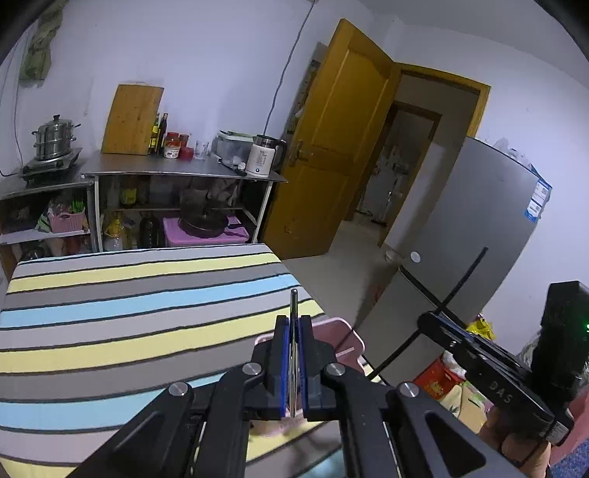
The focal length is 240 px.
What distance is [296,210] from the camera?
1.81 meters

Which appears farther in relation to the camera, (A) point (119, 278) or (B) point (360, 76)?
(B) point (360, 76)

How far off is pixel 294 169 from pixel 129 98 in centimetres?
121.2

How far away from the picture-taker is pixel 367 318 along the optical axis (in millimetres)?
1333

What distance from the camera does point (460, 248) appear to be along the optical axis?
0.90 m

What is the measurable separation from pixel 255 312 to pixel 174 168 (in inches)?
38.92

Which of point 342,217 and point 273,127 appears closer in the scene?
point 273,127

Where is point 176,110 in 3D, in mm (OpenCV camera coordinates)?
(-745, -842, 1218)

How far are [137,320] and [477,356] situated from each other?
0.49 meters

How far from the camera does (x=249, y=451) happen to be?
22.7 cm

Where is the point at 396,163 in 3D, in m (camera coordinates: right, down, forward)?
(1.758, -1.335, 3.708)

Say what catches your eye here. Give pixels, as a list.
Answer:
- thin metal utensil (294,304)

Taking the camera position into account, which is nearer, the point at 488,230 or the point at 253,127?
the point at 488,230

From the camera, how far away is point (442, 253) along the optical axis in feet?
3.21

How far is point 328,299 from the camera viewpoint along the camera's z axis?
1.77 m

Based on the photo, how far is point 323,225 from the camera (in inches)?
83.85

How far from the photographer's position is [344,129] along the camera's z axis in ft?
5.33

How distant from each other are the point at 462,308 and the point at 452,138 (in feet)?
7.58
